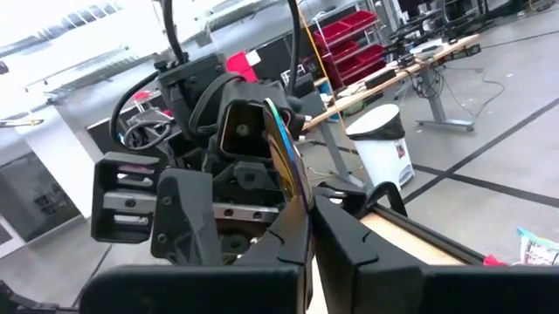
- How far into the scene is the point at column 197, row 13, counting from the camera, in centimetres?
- Roughly 430.6 cm.
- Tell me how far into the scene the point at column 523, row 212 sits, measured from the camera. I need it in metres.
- Depth: 1.566 m.
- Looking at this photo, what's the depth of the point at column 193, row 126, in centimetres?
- Approximately 24.1 cm.
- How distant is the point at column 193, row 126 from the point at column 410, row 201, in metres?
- Just about 2.171 m.
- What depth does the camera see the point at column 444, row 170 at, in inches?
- 89.0 in or so.
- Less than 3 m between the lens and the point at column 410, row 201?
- yes
